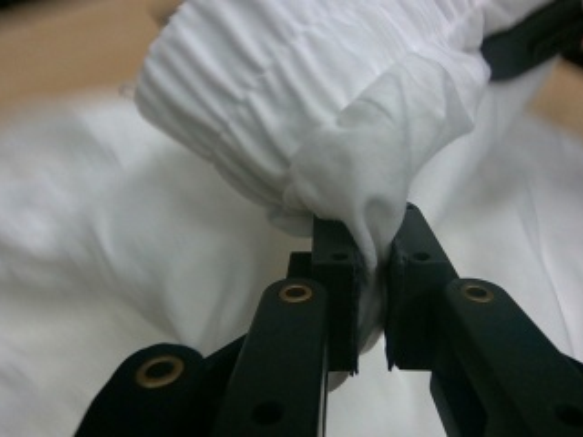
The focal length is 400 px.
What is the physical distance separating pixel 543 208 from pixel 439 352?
0.881 feet

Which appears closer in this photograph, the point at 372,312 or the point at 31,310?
the point at 372,312

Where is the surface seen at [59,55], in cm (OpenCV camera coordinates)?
(-20.8, -14.7, 37.4)

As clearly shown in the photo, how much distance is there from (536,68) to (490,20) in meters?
0.030

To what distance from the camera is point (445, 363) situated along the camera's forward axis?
7.1 centimetres

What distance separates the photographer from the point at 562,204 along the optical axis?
0.939 ft

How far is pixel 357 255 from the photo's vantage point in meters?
0.087

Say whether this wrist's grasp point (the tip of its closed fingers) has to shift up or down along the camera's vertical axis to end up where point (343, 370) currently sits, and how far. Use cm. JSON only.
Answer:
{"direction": "down", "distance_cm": 3.0}

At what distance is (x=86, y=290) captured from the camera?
0.240 meters

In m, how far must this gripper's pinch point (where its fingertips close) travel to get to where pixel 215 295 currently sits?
0.147

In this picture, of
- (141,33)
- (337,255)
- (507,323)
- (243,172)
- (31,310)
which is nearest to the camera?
(507,323)

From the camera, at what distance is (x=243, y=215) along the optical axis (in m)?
0.268

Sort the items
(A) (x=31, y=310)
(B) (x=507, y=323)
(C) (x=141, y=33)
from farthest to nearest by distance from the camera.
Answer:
1. (C) (x=141, y=33)
2. (A) (x=31, y=310)
3. (B) (x=507, y=323)

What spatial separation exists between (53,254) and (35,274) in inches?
0.57

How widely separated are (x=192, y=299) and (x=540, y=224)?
9.67 inches

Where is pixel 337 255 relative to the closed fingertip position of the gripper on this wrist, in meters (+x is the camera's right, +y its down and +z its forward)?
(-0.010, 0.006, -0.027)

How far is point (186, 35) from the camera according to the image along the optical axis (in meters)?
0.102

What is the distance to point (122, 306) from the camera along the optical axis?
9.30 inches

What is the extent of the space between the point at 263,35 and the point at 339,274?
2.42 inches

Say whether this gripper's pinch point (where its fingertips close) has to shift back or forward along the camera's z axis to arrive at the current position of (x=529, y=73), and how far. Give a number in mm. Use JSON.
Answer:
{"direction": "forward", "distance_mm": 55}

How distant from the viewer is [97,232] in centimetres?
25.6

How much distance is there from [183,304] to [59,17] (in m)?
0.348

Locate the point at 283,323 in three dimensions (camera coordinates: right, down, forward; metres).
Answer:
(-0.001, 0.017, 0.066)

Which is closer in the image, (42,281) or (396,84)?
(396,84)

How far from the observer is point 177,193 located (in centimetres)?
27.7

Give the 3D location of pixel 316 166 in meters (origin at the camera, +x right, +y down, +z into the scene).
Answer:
(0.006, -0.013, 0.095)

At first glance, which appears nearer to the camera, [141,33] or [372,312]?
[372,312]
